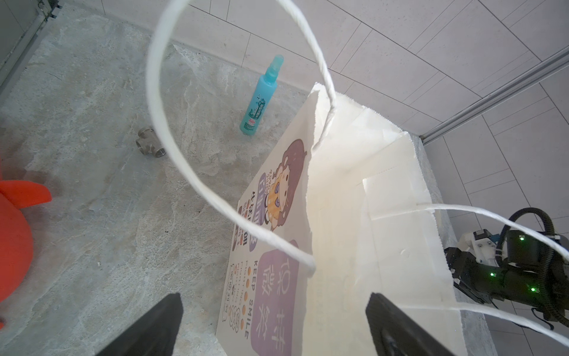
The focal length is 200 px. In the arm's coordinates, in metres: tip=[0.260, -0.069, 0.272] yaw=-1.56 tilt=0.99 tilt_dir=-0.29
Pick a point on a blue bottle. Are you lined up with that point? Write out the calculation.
Blue bottle: pixel (265, 88)
Where the gripper would land if lowered vertically: (204, 296)
Gap right in the picture ≈ 0.045 m
Gap up in the picture ≈ 0.310 m
Picture right, in the arm's axes = (cos(yaw), sin(yaw)) = (cos(-1.56), sin(-1.56)) = (0.011, -1.000)
Picture up, in the arm's axes = (-sin(yaw), cos(yaw)) = (1.000, 0.011)
Move = gap right × picture right + gap up × picture up = 0.045 × (0.011, -1.000) + 0.310 × (1.000, 0.011) = (0.310, -0.042) m
New position = tip + move = (0.260, -0.069) + (0.310, -0.042) = (0.570, -0.111) m
Distance to move = √(0.310² + (-0.042)²) = 0.313 m
Lined up (within 0.02 m)? 0.313 ≥ 0.02, so no
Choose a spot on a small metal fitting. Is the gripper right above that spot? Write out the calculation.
Small metal fitting: pixel (149, 144)
Where the gripper would land if lowered vertically: (204, 296)
Gap right in the picture ≈ -0.123 m
Gap up in the picture ≈ 0.218 m
Picture right, in the arm's axes = (cos(yaw), sin(yaw)) = (cos(-1.56), sin(-1.56)) = (0.011, -1.000)
Picture up, in the arm's axes = (-sin(yaw), cos(yaw)) = (1.000, 0.011)
Move = gap right × picture right + gap up × picture up = -0.123 × (0.011, -1.000) + 0.218 × (1.000, 0.011) = (0.217, 0.125) m
New position = tip + move = (0.260, -0.069) + (0.217, 0.125) = (0.477, 0.056) m
Distance to move = √(0.217² + 0.125²) = 0.250 m
Lined up (within 0.02 m)? 0.250 ≥ 0.02, so no
